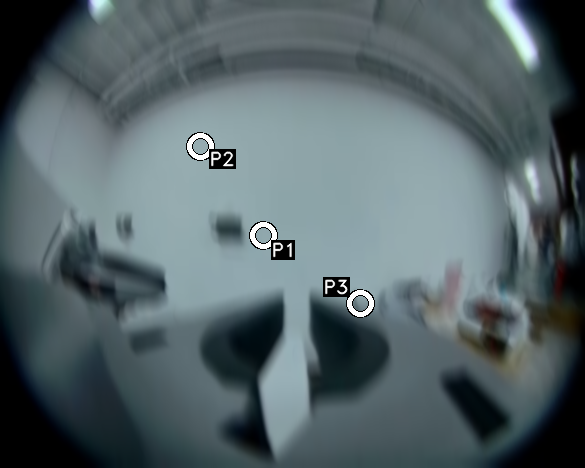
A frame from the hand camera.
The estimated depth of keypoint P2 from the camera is 32 in.
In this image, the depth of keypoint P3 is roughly 27 in.
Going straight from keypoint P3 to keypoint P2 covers 60 in.
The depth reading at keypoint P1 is 31 in.
